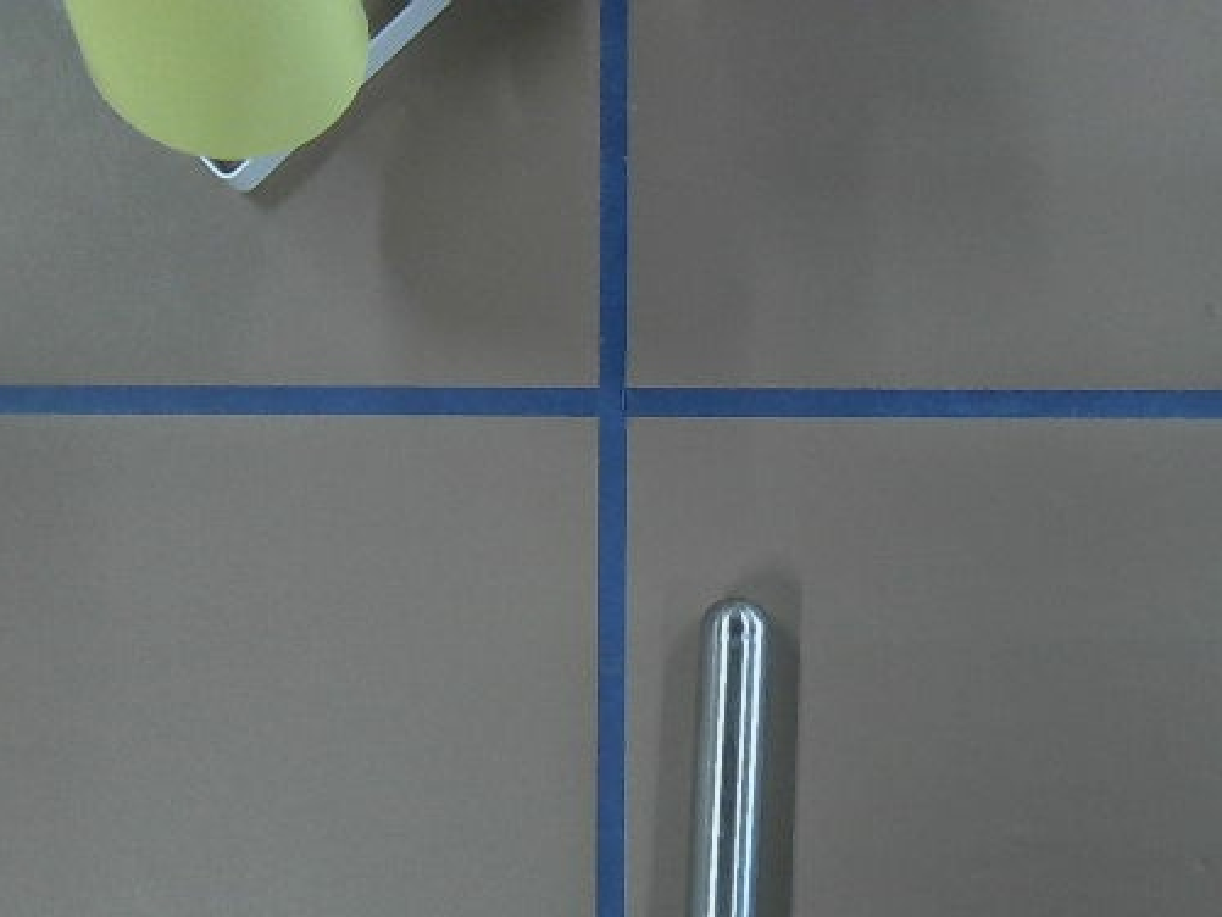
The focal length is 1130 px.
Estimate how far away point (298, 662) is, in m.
0.394
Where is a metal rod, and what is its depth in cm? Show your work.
Pixel: (725, 810)
Endpoints: (692, 861), (758, 865)
Apparent size = √((758 − 692)² + (865 − 861)²) = 66 px
True size ≈ 2.2 cm
Distance = focal length × true size / apparent size = 1130 × 2.2 / 66 = 37.7 cm
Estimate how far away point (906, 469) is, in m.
0.390
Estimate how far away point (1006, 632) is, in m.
0.391
